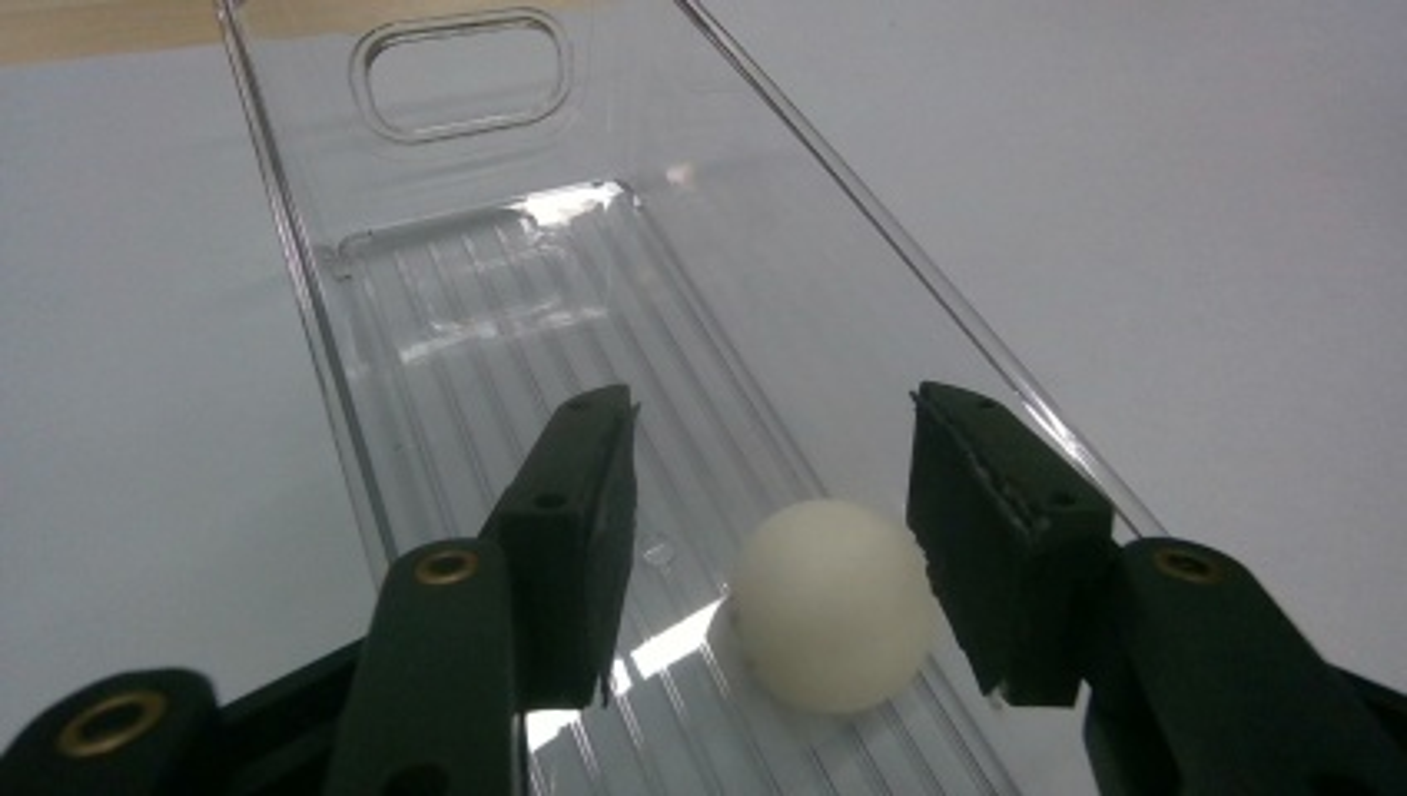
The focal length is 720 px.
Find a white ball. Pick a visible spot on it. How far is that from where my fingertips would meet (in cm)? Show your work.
Where the fingertips would meet: pixel (765, 446), depth ≈ 11.4 cm
White ball: pixel (834, 608), depth ≈ 11.2 cm
Forward = object depth − fingertip depth = 11.2 − 11.4 = -0.2 cm
Right of the fingertips ≈ 1.1 cm
Down from the fingertips ≈ 2.5 cm
Total distance = √(forward² + right² + down²) = √((-0.2)² + 1.1² + 2.5²) = 2.7 cm
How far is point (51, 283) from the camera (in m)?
0.19
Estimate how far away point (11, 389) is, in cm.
17.3
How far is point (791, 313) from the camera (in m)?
0.22
